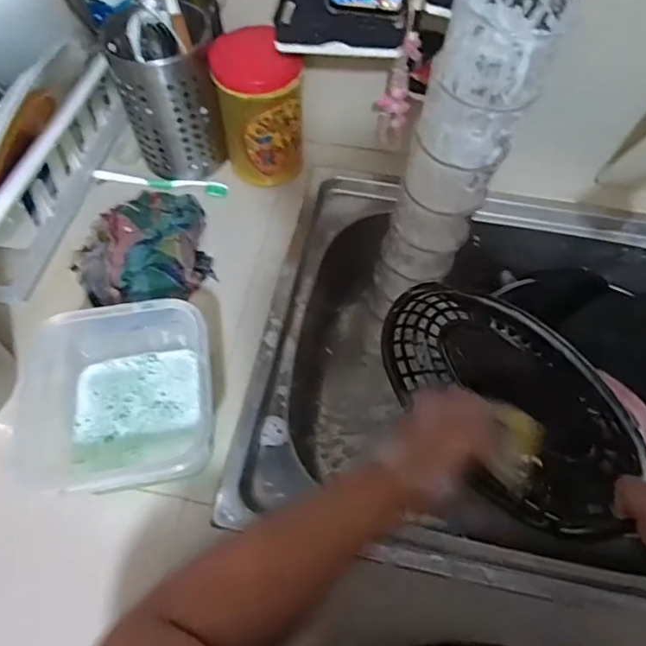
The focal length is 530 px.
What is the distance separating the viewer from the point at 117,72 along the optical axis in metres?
0.538

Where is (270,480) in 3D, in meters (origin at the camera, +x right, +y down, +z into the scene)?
(-0.051, 0.149, 0.526)

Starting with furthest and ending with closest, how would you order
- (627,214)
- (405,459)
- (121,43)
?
(627,214) → (121,43) → (405,459)

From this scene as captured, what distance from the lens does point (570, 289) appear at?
69.9 cm

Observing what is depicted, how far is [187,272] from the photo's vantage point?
0.584m

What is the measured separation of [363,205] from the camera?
27.22 inches

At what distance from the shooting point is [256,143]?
1.959ft

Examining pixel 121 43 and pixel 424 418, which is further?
pixel 121 43

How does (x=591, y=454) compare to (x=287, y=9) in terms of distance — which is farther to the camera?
(x=287, y=9)

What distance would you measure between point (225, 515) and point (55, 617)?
226 millimetres

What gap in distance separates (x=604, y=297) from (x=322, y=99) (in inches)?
17.72

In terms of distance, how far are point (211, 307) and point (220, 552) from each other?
28.5cm

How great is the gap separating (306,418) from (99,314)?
0.314 metres

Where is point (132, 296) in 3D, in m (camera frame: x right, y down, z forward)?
(-0.211, -0.032, 0.582)

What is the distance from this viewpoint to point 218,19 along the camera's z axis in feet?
1.869

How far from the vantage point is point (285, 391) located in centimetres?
56.7

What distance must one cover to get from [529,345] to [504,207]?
0.301m

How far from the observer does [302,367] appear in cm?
70.2

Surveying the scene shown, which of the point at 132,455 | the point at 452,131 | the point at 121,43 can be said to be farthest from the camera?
the point at 121,43

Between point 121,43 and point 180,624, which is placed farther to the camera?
point 121,43

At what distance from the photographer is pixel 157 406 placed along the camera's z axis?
0.503 m

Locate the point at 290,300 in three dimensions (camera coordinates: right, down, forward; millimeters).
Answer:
(-38, -30, 608)

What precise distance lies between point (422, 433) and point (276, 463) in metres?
0.171
